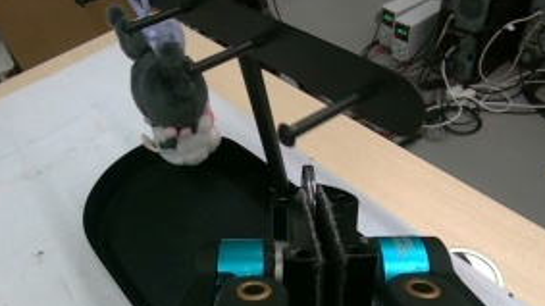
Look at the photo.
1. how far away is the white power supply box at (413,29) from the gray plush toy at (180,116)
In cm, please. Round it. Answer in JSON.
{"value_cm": 146}
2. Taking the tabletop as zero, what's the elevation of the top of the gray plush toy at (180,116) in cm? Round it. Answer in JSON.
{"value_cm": 15}
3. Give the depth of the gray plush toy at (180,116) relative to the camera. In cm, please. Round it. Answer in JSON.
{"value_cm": 32}
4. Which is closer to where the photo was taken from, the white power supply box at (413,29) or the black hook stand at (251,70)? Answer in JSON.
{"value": "black hook stand"}
